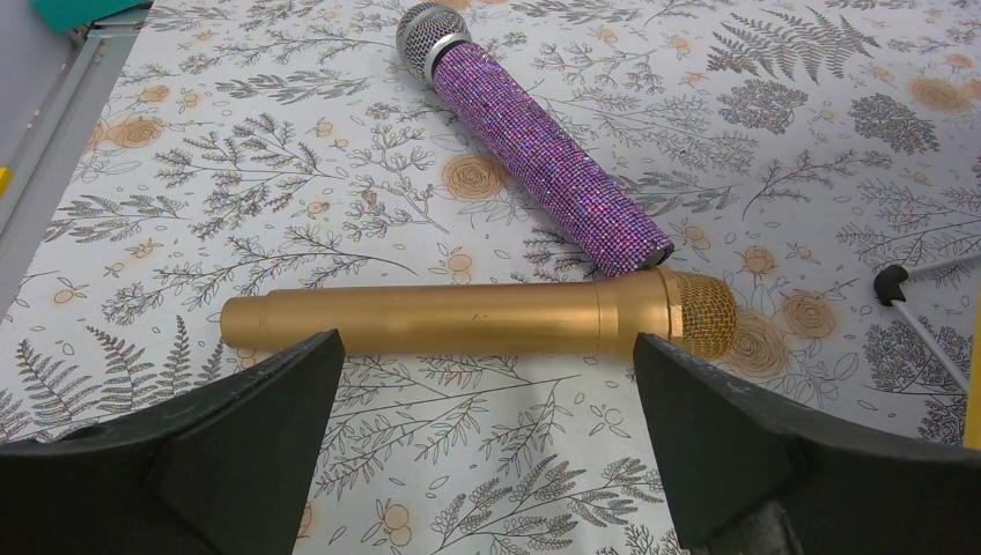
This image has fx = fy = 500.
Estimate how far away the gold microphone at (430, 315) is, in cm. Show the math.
Real span ≈ 23.1 cm
Edge pixels: (220, 318), (736, 311)
Span in pixels = √((736 - 220)² + (318 - 311)²) = 516 px
Depth = focal length × real span / span in pixels = 500 × 23.1 / 516 = 22.4 cm
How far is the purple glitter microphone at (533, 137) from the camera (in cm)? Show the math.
Real span ≈ 3.6 cm
Edge pixels: (505, 164), (552, 120)
Span in pixels = √((552 - 505)² + (164 - 120)²) = 64 px
Depth = focal length × real span / span in pixels = 500 × 3.6 / 64 = 28.1 cm
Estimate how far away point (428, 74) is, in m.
0.32
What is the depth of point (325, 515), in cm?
20.7
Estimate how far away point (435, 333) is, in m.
0.22
